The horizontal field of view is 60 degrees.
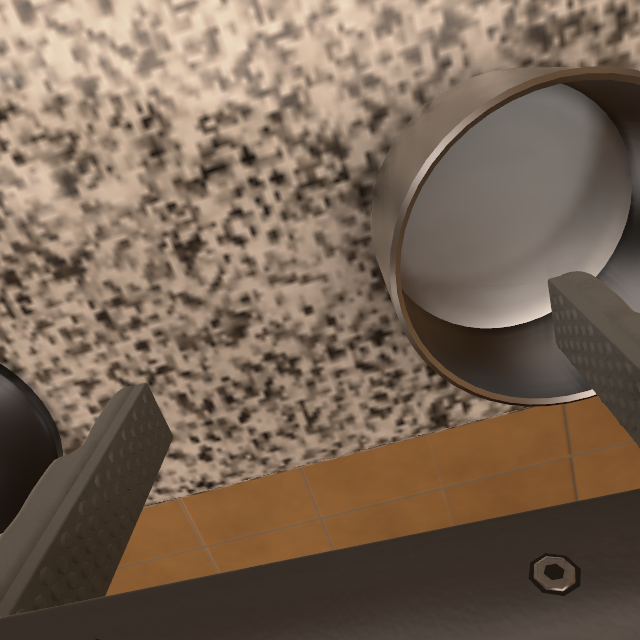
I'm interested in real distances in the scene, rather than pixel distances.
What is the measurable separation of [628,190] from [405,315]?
0.410 feet

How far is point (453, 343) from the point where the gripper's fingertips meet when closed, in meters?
0.097

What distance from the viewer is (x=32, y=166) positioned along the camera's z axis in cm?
23.3

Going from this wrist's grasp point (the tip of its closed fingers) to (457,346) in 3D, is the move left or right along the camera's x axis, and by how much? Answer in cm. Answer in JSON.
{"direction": "right", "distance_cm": 5.1}

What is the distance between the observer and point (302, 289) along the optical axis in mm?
258

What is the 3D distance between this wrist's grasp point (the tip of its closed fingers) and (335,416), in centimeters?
14.1

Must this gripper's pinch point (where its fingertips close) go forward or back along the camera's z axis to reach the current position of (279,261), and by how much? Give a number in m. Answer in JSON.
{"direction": "forward", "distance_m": 0.100}

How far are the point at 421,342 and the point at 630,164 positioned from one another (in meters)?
0.124

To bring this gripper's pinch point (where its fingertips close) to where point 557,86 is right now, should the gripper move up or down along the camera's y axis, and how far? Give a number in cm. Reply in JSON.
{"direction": "up", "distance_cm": 10.4}

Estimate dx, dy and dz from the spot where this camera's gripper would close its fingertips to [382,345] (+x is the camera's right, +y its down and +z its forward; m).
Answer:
(0.023, 0.001, 0.119)

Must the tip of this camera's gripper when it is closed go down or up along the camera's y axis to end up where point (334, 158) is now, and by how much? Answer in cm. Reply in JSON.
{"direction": "up", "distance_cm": 8.1}

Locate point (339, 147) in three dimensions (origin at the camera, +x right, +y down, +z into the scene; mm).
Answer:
(8, -73, 232)

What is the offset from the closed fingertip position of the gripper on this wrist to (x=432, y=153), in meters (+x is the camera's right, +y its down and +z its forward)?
(0.027, -0.063, 0.016)

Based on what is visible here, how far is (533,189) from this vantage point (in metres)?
0.237

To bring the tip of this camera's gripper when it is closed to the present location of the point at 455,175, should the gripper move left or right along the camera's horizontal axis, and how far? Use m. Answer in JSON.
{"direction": "right", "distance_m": 0.050}

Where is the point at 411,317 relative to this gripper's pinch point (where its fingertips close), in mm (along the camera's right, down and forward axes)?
(28, -13, 62)

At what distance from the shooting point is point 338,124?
0.749 feet

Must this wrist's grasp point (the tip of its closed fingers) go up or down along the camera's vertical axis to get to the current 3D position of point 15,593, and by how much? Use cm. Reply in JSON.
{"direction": "down", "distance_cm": 3.4}

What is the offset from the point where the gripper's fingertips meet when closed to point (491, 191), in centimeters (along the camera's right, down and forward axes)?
(6.7, -6.7, 8.5)

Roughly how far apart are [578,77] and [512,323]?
125mm
